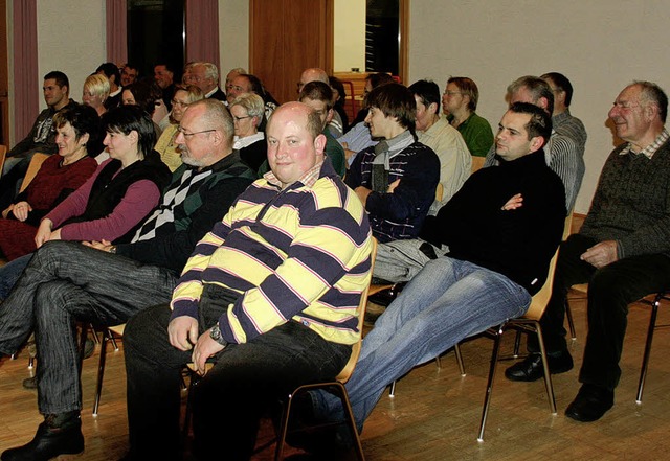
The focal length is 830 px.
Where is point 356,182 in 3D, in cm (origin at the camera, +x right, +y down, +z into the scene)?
(10, -22, 373)

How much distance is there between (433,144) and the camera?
4.40 m

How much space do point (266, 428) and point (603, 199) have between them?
183cm

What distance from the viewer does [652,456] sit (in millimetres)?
2773

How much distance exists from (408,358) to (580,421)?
0.75m

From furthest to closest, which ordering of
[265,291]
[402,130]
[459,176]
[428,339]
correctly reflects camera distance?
[459,176]
[402,130]
[428,339]
[265,291]

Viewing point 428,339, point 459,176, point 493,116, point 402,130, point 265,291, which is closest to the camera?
point 265,291

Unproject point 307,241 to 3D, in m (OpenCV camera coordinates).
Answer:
(-0.08, 0.03, 2.28)

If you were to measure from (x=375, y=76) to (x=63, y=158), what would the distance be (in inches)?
113

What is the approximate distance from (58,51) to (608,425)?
8.20m

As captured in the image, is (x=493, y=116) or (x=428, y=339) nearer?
(x=428, y=339)

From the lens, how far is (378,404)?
10.6 ft

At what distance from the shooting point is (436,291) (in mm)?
3057

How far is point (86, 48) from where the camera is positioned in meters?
9.64

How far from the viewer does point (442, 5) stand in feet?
24.7

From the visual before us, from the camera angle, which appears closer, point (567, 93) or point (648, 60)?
point (567, 93)

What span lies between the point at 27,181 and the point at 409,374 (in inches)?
95.9

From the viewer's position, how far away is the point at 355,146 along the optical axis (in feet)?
17.6

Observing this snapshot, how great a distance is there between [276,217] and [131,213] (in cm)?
110

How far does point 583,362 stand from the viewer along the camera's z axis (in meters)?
3.15

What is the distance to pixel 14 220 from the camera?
4242mm

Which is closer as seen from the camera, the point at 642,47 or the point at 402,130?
the point at 402,130

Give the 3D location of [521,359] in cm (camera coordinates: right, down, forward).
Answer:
(86, 59, 379)
